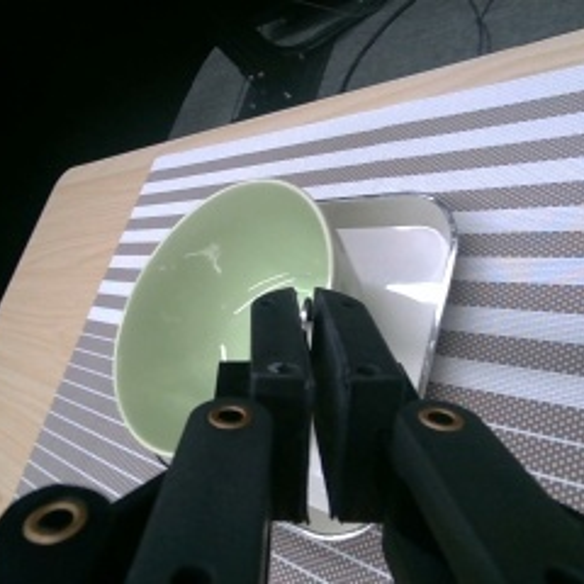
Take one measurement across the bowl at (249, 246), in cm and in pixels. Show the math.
Real span ≈ 12.2 cm
Edge pixels: (117, 401), (307, 196)
Span in pixels = √((307 - 117)² + (401 - 196)²) = 280 px
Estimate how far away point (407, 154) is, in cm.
27.4
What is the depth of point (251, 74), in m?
1.559
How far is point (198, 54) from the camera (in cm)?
155.7
